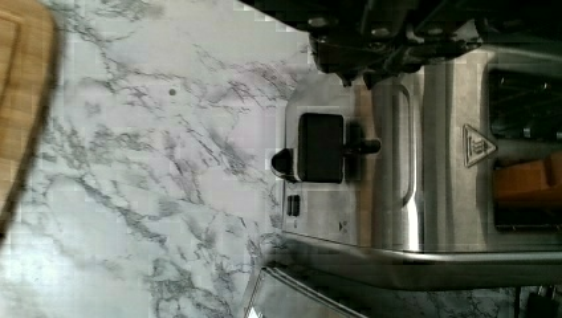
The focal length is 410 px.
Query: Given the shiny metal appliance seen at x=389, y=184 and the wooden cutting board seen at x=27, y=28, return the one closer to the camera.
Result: shiny metal appliance
